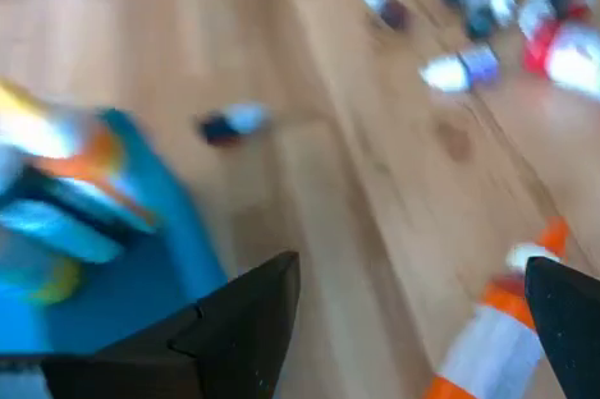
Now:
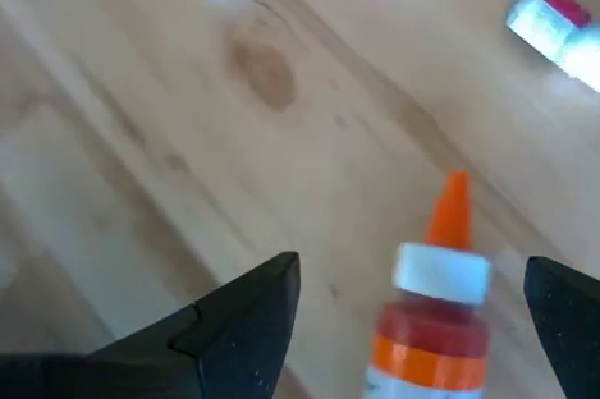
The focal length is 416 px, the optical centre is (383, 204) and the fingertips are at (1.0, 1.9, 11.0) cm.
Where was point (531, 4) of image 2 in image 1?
out of view
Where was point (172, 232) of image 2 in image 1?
[367, 206]
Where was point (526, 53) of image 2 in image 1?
out of view
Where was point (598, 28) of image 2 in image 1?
out of view
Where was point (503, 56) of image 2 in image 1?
out of view
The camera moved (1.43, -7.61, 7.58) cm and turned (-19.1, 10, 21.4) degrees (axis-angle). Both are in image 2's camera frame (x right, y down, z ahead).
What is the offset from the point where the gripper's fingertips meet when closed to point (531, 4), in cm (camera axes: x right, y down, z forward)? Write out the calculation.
Same point in image 1: out of view, so can't triangulate
Estimated depth ≈ 13.4 cm
Right of the camera = (x - centre x) × depth / focal length = (531 - 383) × 13.4 / 416 = 4.8 cm
Down from the camera = (y - centre y) × depth / focal length = (4 - 204) × 13.4 / 416 = -6.4 cm
Offset = (right, down, depth) - fingertips = (4.8, -6.4, 13.4) - (1.0, 1.9, 11.0) = (3.8, -8.3, 2.4) cm
Would the fingertips close on that exact spot? no
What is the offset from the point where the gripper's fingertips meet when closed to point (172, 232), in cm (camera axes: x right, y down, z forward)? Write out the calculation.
Same point in image 1: (367, 206)
Lens distortion: small
Without the rotation = (367, 206) rotated by (19.1, -10, -21.4) degrees = (266, 84)
Parallax in y = 84 - 232 = -148 px
Pixels from centre = 84 - 204 = -120 px
Depth = (focal length × move down - pixels from centre × move ahead) / parallax = (416 × (-7.61) - (-120) × 7.58) / (-148) = (-3165.76 - (-909.6)) / (-148) = -2256.16 / (-148) = 15.2 cm
Right of the camera = (x - centre x) × depth / focal length = (172 - 383) × 15.2 / 416 = -7.7 cm
Down from the camera = (y - centre y) × depth / focal length = (232 - 204) × 15.2 / 416 = 1.0 cm
Offset = (right, down, depth) - fingertips = (-7.7, 1.0, 15.2) - (1.0, 1.9, 11.0) = (-8.7, -0.9, 4.2) cm
Would the fingertips close on that exact spot? no
